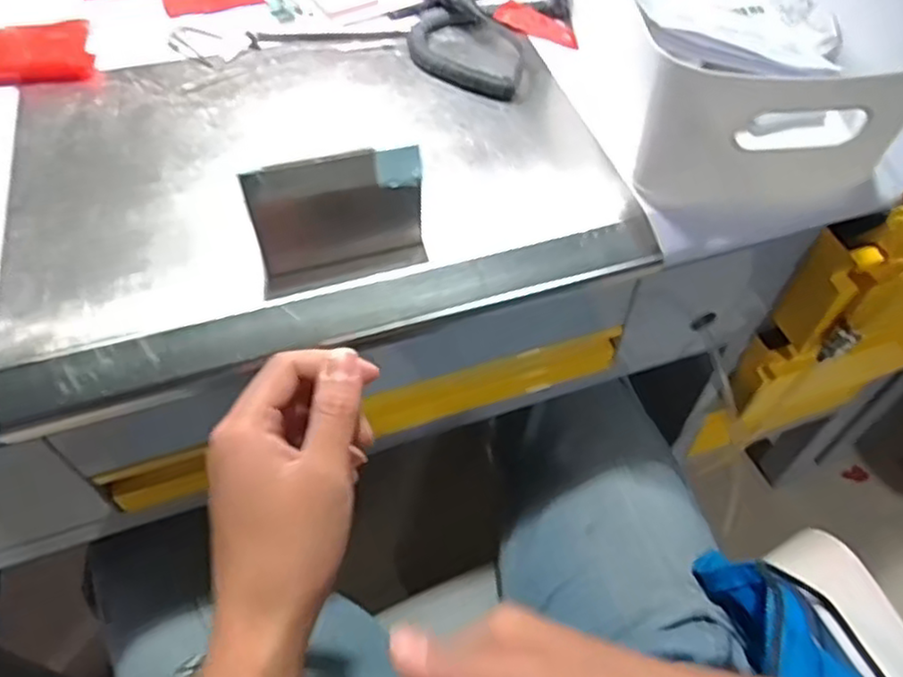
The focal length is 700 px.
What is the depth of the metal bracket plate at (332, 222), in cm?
40.7
